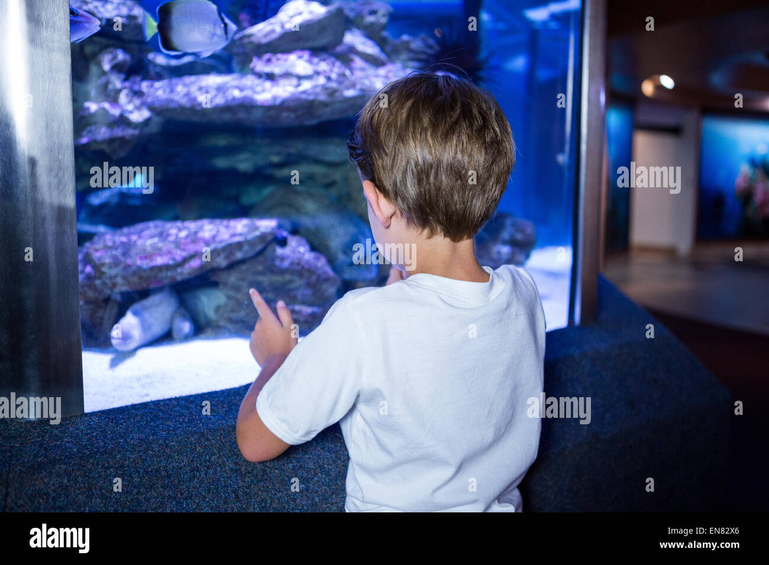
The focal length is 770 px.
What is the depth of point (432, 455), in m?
1.015
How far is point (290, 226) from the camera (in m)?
1.643
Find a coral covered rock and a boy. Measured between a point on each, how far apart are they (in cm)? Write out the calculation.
Coral covered rock: at (166, 253), depth ≈ 145.4 cm
Boy: at (418, 325), depth ≈ 98.4 cm
Gap in the image plane ≈ 46.7 cm
Depth gap = 145.4 - 98.4 = 47.0 cm
Straight-line distance = sqrt(gap in the image plane^2 + depth gap^2) = sqrt(46.7^2 + 47.0^2) = 66.3 cm
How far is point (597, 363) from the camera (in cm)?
186.8
